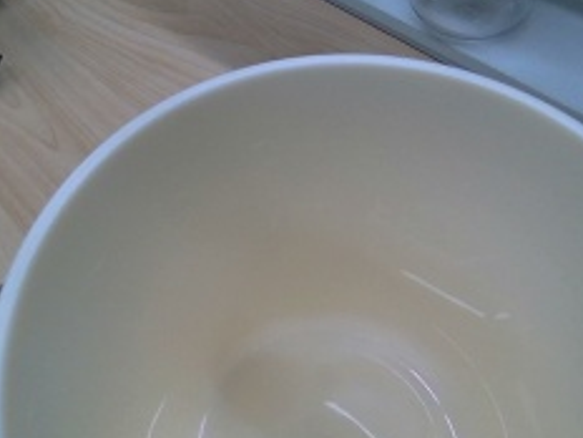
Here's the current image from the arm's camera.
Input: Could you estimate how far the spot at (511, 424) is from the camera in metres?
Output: About 0.107 m
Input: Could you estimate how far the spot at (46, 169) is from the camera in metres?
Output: About 0.298 m
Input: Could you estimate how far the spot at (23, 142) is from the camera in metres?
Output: About 0.311 m
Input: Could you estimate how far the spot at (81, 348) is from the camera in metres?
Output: About 0.080 m
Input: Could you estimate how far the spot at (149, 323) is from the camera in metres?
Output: About 0.095 m
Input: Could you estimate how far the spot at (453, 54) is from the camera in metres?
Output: About 0.318 m
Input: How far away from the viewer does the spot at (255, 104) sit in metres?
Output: About 0.091 m
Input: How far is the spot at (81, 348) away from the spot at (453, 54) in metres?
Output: About 0.292 m
